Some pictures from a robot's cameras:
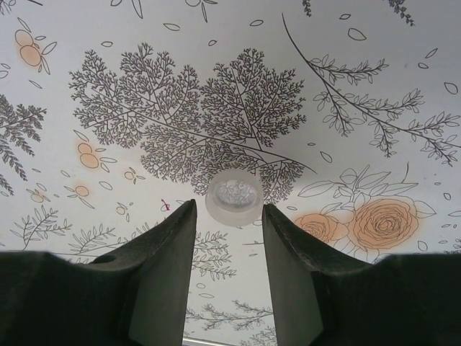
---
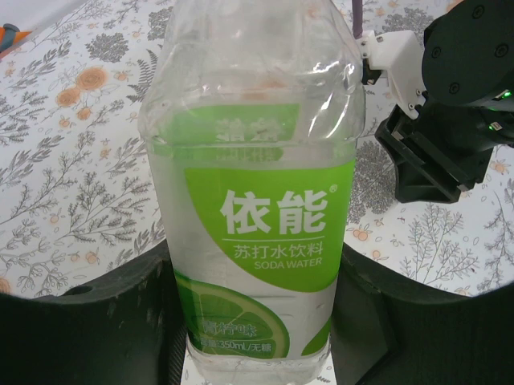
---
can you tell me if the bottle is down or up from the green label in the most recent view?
up
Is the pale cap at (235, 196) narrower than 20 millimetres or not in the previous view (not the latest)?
Nope
